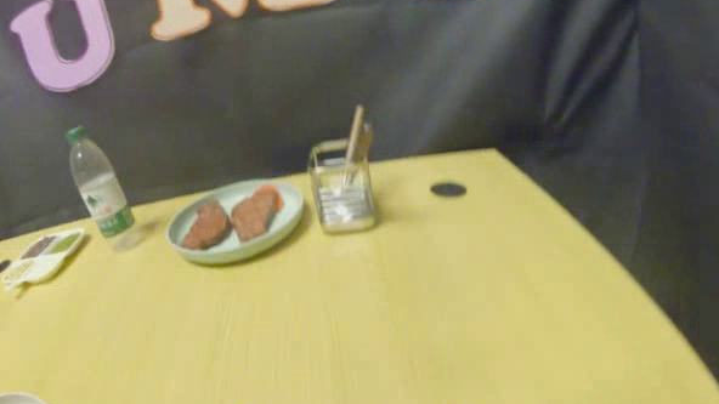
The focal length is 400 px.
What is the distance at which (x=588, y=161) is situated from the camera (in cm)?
81.4

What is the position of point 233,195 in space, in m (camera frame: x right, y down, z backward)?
(-0.215, -0.017, -0.665)

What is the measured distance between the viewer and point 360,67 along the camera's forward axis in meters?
0.757

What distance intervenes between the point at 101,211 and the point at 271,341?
0.390m

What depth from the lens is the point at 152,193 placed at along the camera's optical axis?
842 millimetres

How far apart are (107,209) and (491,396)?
0.594 m

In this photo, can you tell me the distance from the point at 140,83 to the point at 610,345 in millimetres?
939

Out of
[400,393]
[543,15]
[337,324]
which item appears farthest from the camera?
[543,15]

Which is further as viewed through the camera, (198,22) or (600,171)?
(600,171)

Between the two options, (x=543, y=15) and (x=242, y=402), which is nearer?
(x=242, y=402)

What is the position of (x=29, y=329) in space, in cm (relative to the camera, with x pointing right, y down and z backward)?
(-47.4, 17.8, -39.3)

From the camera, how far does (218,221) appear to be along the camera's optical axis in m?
0.576

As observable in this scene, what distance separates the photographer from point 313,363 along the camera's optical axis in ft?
1.080

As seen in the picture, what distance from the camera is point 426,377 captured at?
30.2cm

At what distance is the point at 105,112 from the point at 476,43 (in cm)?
79.6

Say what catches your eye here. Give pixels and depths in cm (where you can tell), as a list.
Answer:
- small flat dish [44, 256]: 55.1 cm
- clear water bottle [102, 187]
- wooden table [423, 339]: 34.6 cm

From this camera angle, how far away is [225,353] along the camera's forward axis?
348mm

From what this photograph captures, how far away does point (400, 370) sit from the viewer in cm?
31.3
